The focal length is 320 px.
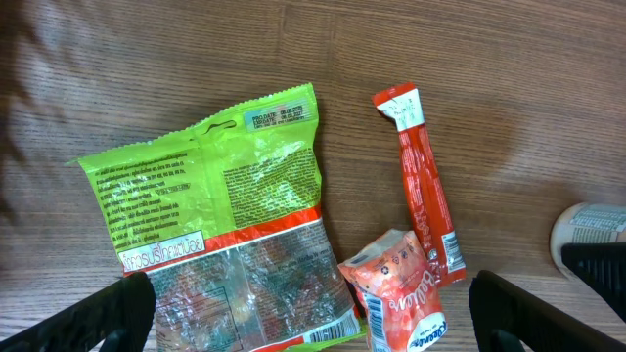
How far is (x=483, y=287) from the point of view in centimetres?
8.8

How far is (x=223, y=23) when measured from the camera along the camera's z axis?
21.5 centimetres

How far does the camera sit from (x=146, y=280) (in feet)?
0.30

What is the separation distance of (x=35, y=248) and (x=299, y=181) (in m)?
0.17

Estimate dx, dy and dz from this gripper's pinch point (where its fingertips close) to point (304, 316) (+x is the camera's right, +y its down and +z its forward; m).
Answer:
(-0.005, 0.052, 0.100)

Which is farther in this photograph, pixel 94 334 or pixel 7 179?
pixel 7 179

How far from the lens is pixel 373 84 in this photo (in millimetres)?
233

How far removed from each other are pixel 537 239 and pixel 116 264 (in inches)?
12.40

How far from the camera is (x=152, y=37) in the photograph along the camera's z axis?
0.21 meters

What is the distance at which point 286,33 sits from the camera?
0.730 ft

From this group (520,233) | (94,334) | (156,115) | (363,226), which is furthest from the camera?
(520,233)

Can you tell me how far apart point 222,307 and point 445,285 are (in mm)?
163

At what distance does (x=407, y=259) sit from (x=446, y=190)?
0.08 meters

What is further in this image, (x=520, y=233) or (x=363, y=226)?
(x=520, y=233)

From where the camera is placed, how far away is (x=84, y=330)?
0.07 m

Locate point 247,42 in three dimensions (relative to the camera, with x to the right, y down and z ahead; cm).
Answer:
(-4.6, -9.2, 21.8)

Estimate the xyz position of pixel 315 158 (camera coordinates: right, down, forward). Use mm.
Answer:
(1, -13, 226)

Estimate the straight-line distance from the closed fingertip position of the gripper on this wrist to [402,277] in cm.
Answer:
11.0

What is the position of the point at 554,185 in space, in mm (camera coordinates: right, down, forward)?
(198, 7, 260)

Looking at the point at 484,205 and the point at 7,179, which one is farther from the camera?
the point at 484,205

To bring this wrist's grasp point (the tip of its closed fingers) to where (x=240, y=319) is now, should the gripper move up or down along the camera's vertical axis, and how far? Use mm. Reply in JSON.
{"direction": "down", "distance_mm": 50}

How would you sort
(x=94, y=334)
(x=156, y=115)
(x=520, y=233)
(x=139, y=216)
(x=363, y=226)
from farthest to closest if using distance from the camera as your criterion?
(x=520, y=233)
(x=363, y=226)
(x=156, y=115)
(x=139, y=216)
(x=94, y=334)

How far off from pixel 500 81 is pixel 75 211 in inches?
12.57

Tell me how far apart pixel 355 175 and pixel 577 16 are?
23.6cm

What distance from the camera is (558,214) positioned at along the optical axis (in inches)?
10.29

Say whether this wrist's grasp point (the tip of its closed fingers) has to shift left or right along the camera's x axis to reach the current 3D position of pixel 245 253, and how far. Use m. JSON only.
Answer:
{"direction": "left", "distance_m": 0.040}

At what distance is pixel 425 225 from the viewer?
9.05 inches
